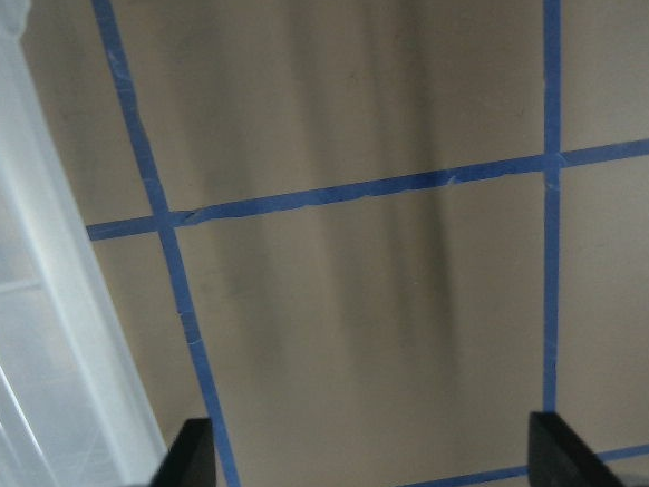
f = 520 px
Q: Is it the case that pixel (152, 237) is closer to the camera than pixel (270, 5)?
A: no
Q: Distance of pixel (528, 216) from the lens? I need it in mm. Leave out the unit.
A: 326
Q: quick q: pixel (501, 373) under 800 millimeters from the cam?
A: yes
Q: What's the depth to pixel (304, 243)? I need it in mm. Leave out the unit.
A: 323
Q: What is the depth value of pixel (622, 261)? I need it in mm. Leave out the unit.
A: 341
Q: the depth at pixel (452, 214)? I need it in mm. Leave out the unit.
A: 322
